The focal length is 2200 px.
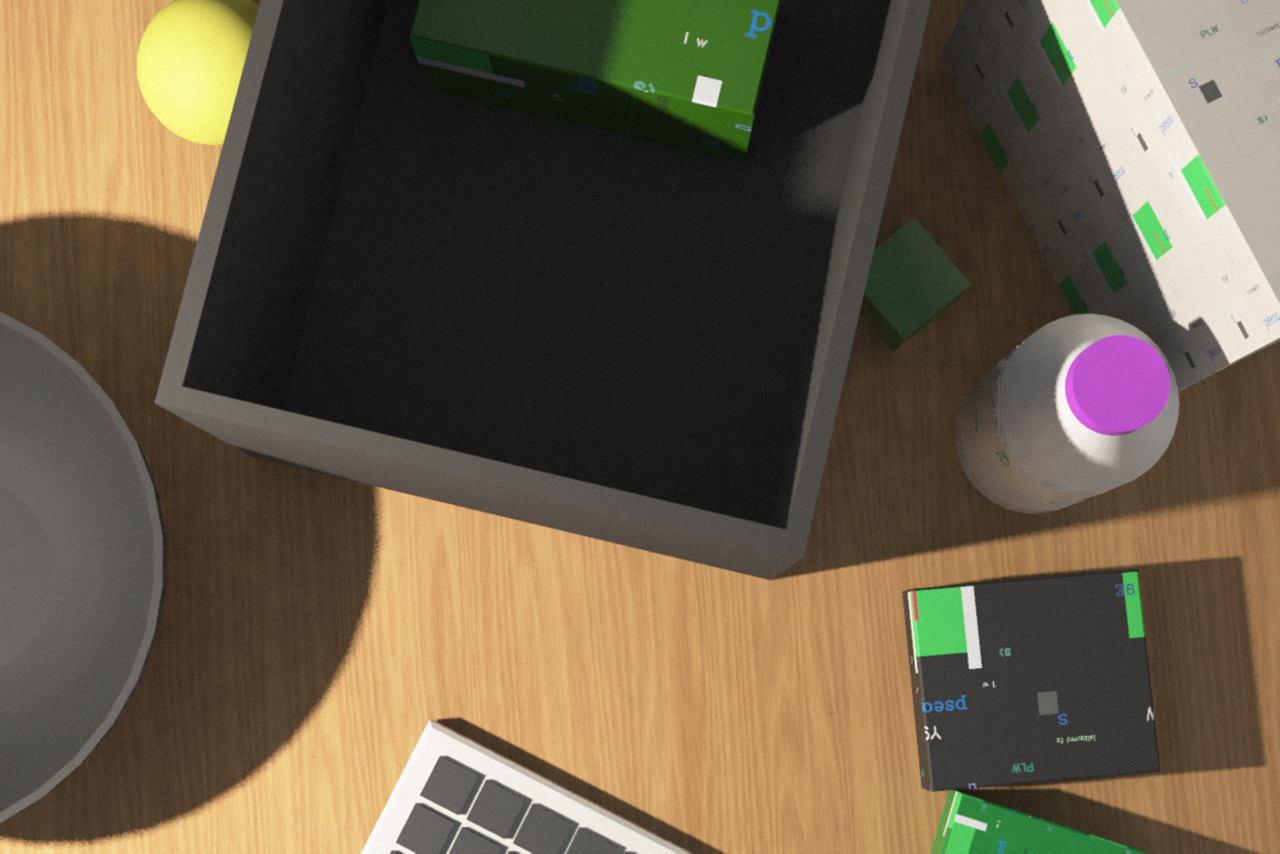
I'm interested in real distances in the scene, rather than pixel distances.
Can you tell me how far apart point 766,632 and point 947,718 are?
0.250 feet

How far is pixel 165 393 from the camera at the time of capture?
0.66 m

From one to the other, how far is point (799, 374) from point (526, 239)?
0.379 ft

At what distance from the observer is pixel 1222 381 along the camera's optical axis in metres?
0.83

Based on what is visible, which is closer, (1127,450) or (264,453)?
(1127,450)

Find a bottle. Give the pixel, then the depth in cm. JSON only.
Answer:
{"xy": [1068, 415], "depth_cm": 69.6}

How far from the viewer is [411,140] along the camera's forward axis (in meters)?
0.84

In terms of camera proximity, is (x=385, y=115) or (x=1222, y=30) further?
(x=385, y=115)

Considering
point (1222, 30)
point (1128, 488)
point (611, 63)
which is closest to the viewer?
point (1222, 30)

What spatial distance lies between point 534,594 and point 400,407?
0.284 ft

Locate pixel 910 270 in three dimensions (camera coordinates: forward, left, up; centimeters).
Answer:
(80.6, -9.9, 5.7)

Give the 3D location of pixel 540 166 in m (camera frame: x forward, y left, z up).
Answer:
(0.840, 0.038, 0.099)

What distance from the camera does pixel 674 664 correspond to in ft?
2.70

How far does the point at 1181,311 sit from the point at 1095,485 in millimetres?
63

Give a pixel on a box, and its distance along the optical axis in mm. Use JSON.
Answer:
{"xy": [1030, 680], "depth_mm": 792}

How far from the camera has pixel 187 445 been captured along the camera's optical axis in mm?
831

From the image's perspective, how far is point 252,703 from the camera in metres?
0.82

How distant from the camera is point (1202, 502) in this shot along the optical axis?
2.718 ft

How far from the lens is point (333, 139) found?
80.4cm
